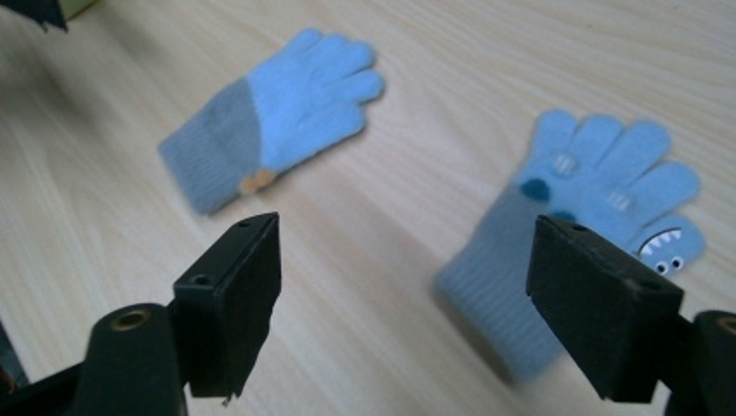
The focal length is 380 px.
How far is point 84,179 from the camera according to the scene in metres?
0.233

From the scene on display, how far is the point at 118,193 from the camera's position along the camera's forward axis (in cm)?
22.5

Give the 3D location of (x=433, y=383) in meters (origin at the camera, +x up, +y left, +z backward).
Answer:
(-0.076, -0.028, -0.162)

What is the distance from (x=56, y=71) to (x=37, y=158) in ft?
0.241

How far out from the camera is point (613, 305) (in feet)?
0.221

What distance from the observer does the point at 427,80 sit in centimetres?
22.0

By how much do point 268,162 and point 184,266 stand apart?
0.234ft

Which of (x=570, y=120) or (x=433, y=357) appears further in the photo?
(x=570, y=120)

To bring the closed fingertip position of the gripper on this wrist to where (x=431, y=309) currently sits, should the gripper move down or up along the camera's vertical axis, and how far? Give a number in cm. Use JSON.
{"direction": "down", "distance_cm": 4.0}

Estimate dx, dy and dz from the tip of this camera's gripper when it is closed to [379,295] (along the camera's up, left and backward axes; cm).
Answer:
(-3.5, 0.3, -6.7)

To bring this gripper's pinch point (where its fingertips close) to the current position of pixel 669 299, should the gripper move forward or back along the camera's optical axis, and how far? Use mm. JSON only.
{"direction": "back", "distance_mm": 51}

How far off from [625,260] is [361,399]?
12.9 cm

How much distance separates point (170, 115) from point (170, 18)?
8.9 cm

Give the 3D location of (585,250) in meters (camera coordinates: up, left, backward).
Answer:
(-0.009, -0.044, -0.076)

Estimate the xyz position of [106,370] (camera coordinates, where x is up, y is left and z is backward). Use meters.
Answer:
(-0.022, 0.035, -0.051)

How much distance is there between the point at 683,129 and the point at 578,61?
0.062 metres

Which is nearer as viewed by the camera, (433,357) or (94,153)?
(433,357)

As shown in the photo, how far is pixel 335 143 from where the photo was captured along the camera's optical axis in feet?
0.681

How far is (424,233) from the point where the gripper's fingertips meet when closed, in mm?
78

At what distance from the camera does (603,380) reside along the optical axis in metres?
0.070

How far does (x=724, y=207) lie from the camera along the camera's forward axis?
0.557 feet

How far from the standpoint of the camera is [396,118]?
0.214 metres

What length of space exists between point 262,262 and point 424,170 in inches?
5.24

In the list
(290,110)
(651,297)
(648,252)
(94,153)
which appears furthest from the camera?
(94,153)

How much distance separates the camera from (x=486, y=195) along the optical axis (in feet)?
0.621

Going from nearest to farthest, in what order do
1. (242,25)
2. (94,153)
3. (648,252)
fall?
1. (648,252)
2. (94,153)
3. (242,25)

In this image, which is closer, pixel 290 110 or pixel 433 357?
pixel 433 357
